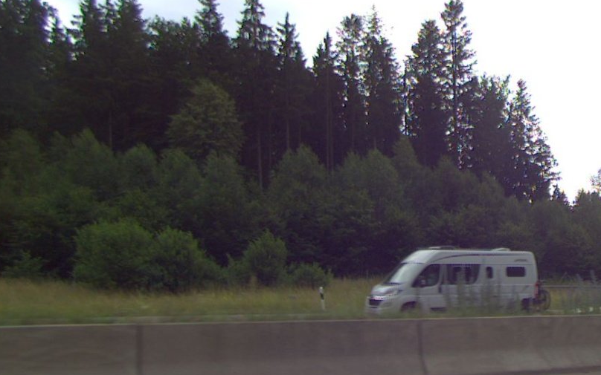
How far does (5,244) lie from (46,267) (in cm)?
317

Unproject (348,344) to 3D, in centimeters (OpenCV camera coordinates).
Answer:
(60, 192, 930)

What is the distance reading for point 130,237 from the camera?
143 feet

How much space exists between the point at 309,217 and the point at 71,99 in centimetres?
3504

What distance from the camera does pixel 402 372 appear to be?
930 cm

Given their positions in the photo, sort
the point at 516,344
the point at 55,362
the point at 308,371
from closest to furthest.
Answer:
the point at 55,362
the point at 308,371
the point at 516,344

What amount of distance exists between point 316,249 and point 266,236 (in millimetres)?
11457

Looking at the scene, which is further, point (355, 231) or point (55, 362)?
point (355, 231)

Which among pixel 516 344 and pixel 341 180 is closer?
pixel 516 344

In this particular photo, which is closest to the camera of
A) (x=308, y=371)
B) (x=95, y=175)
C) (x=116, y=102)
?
(x=308, y=371)

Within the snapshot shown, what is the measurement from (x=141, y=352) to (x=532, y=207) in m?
68.8

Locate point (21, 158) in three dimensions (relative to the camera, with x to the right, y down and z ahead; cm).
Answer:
(-2214, -199, 6689)

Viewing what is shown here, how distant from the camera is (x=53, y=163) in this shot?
63.0 m

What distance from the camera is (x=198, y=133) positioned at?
7499cm

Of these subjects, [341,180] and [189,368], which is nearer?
[189,368]

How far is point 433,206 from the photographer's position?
66.7 metres

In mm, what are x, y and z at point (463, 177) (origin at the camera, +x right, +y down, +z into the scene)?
(15639, -1123, 69551)

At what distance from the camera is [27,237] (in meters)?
52.3

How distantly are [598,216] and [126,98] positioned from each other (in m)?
50.7

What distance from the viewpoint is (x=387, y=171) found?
63945 mm

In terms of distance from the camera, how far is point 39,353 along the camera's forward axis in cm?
818

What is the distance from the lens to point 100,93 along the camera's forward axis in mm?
84964

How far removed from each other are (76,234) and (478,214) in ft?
102
